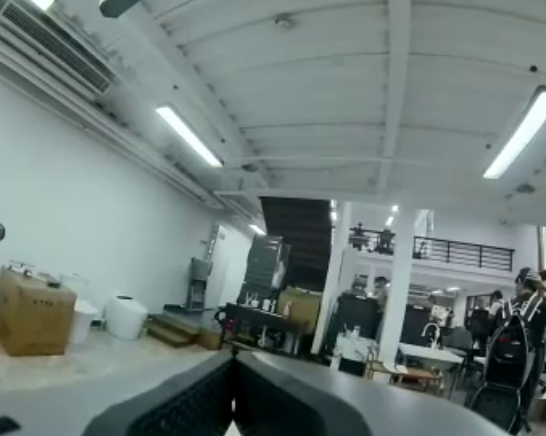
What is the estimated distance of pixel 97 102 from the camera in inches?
93.51

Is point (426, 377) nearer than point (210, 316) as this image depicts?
Yes

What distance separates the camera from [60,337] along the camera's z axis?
1.57 meters

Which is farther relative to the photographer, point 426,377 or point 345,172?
point 345,172

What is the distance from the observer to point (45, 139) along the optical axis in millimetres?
1948

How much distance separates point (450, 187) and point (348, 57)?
90.06 inches

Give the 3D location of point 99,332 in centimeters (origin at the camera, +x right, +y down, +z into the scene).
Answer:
(-224.0, 148.7, 248.1)

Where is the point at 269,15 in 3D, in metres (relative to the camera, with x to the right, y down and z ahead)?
(0.016, -1.355, 1.384)

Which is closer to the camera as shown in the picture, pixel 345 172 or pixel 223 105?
pixel 223 105

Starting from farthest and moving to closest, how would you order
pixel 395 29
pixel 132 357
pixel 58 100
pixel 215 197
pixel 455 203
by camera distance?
pixel 215 197
pixel 455 203
pixel 132 357
pixel 58 100
pixel 395 29

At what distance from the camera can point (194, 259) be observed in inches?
174.90

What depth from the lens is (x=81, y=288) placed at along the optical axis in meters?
2.27

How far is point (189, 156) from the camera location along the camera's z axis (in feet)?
11.53

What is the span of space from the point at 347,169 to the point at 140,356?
3429 millimetres

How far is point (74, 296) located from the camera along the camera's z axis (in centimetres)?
174.8

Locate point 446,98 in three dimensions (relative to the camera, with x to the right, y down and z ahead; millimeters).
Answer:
(1429, -972, 1712)

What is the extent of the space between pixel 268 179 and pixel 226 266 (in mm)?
2916

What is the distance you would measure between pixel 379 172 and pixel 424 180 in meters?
0.60

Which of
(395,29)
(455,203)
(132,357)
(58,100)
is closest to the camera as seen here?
(395,29)

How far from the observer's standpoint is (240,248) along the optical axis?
6.36 m

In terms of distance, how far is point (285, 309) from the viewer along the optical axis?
9.968ft

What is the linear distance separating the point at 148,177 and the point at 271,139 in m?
2.01

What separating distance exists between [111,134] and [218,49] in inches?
64.93
